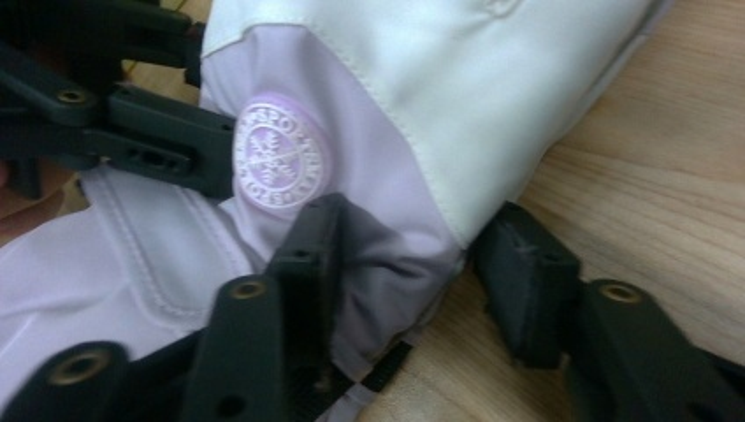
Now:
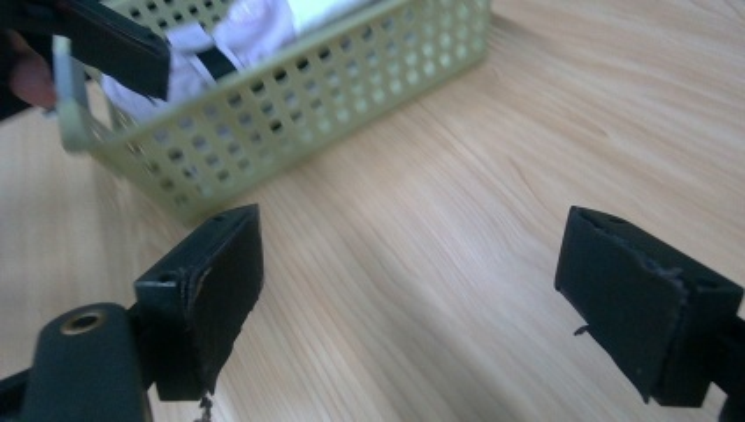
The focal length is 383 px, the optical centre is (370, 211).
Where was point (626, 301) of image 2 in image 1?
on the gripper
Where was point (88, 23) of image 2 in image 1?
moved
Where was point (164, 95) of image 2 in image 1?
moved
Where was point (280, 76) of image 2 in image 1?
out of view
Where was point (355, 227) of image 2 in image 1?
hidden
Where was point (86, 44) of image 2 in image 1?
moved
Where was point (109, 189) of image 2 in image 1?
out of view
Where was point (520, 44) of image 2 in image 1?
out of view
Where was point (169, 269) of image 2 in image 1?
on the gripper
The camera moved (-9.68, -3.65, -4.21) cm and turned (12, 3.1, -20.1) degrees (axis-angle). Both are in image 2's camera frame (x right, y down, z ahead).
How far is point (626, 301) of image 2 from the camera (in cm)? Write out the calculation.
In image 1: it moves with the camera, so can't triangulate
Estimated depth ≈ 7.3 cm
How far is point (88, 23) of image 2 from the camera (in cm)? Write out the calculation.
In image 1: it moved, so can't triangulate
Estimated depth ≈ 13.9 cm
